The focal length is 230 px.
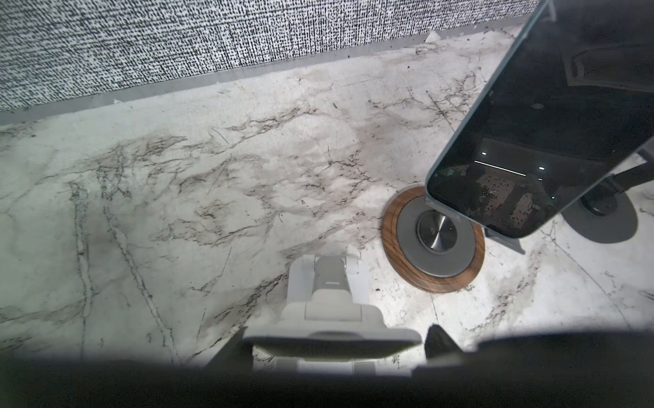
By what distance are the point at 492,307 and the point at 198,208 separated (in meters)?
0.273

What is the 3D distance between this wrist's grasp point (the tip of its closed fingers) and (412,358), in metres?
0.118

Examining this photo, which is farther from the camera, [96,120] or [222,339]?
[96,120]

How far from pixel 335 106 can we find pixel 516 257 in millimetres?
232

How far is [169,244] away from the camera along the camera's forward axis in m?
0.200

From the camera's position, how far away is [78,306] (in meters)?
0.180

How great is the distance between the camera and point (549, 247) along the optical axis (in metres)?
0.217

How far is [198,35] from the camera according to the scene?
264 mm

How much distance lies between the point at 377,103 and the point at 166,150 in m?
0.232

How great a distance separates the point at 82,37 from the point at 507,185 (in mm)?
405

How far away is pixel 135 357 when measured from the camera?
0.170 metres

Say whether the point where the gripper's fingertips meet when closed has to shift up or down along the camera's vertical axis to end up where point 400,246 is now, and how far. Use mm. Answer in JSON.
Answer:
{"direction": "up", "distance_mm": 21}

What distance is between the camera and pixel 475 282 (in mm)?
202

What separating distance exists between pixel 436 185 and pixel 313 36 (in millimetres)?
271

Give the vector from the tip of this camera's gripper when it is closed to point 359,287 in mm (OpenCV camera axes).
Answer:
(19, 9, 94)

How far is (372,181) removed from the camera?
0.758ft

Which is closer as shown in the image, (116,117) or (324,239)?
(324,239)

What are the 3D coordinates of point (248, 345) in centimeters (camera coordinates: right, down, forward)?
(-3.3, 4.7, 8.4)

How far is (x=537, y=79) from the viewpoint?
0.337 feet

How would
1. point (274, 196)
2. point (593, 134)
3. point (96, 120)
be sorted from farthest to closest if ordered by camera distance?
point (96, 120)
point (274, 196)
point (593, 134)

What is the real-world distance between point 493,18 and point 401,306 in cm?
43.2

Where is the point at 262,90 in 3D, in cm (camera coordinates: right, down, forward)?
(-8.6, -13.0, 26.6)

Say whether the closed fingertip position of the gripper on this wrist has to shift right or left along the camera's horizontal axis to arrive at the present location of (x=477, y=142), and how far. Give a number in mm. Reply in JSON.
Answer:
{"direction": "right", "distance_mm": 77}

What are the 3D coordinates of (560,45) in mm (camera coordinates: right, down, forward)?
(93, -64, 95)

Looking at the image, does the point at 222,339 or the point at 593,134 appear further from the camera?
the point at 222,339

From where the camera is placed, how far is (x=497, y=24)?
346 millimetres

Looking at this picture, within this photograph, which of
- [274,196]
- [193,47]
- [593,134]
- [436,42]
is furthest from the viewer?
[436,42]
